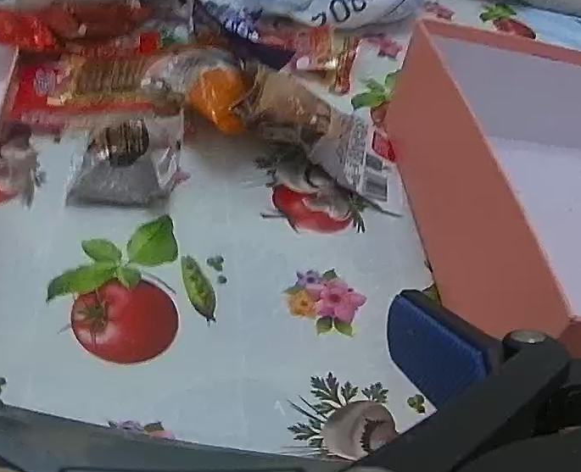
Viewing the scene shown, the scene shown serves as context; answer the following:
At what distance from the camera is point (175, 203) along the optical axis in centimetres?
48.4

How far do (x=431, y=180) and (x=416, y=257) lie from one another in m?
0.063

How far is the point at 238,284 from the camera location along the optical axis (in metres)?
0.442

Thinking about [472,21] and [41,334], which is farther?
[472,21]

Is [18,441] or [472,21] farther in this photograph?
[472,21]

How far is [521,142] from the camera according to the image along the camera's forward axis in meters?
0.653

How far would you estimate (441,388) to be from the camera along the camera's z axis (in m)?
0.121

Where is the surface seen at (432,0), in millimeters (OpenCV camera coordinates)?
(217, -337, 874)

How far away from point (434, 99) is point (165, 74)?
8.96 inches

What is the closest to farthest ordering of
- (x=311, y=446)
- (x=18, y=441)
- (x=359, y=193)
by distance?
1. (x=18, y=441)
2. (x=311, y=446)
3. (x=359, y=193)

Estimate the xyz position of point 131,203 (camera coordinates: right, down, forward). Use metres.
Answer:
(-0.120, -0.024, 0.471)

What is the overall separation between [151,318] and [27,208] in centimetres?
13.3

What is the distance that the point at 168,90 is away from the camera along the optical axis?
55.4 centimetres

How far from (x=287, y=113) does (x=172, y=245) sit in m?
0.147

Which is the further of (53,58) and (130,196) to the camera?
(53,58)

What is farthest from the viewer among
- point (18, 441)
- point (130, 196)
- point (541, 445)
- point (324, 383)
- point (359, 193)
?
point (359, 193)

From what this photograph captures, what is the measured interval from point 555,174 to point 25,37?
550mm

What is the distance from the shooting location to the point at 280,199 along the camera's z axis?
51.4 centimetres

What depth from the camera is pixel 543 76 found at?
0.604 meters

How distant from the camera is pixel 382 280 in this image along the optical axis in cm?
47.5

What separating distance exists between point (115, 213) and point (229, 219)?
0.284 ft

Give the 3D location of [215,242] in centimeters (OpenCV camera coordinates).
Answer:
(-5.5, 0.5, 46.4)

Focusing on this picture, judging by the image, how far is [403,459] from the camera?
0.071m
